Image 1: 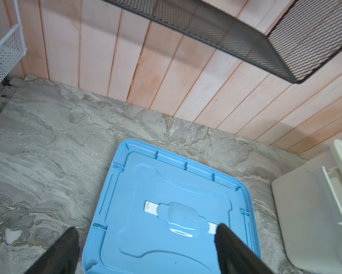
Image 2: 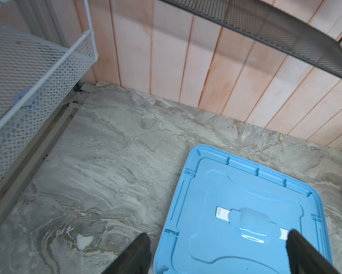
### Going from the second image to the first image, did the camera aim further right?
Yes

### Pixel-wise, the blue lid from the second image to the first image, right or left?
Left

